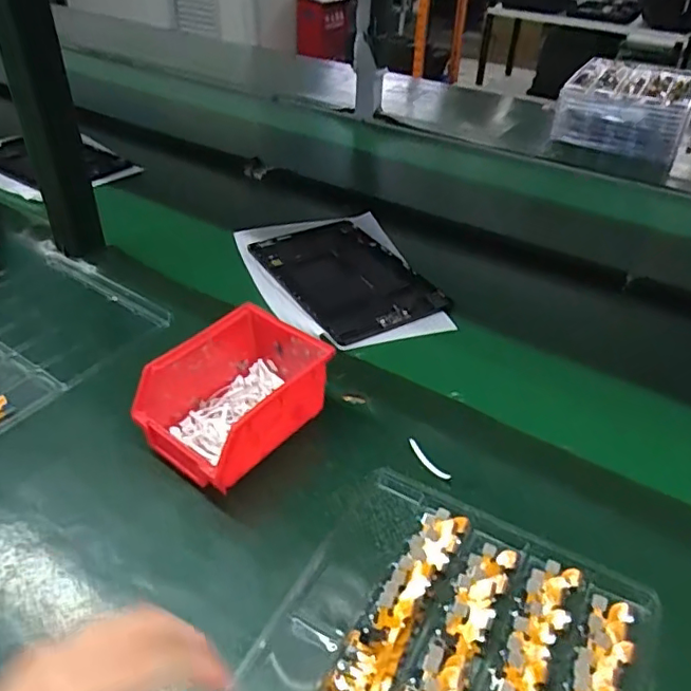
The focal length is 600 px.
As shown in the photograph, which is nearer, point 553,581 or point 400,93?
point 553,581

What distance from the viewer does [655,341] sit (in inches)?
29.47

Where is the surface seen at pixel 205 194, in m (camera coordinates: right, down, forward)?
(-0.232, -0.250, 0.996)

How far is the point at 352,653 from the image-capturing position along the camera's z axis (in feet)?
1.245

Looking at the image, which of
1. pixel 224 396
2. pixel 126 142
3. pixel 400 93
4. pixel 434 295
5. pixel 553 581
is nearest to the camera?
pixel 553 581

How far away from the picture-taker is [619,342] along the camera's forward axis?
0.773 m

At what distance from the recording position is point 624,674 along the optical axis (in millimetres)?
376

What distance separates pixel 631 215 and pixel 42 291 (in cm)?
98.6

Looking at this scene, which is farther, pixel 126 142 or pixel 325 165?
pixel 325 165

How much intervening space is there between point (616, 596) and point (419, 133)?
0.974 meters

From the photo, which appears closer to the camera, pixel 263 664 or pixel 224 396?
pixel 263 664

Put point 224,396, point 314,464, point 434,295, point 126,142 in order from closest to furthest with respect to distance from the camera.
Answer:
point 314,464 → point 224,396 → point 434,295 → point 126,142

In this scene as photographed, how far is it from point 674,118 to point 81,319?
1.126 metres

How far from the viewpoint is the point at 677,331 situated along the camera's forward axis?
73.3 centimetres

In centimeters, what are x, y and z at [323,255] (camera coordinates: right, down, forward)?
(-2.9, -11.9, 79.2)

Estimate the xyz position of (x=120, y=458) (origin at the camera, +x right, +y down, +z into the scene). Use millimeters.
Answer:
(-193, 96, 515)

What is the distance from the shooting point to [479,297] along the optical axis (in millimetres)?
850

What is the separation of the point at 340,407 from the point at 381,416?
0.039 meters

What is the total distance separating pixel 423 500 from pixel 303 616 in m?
0.131

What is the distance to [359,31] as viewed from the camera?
1.235 metres

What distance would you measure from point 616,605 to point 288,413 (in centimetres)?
27.7

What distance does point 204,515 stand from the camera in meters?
0.463

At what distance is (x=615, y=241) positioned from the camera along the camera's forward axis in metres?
1.146
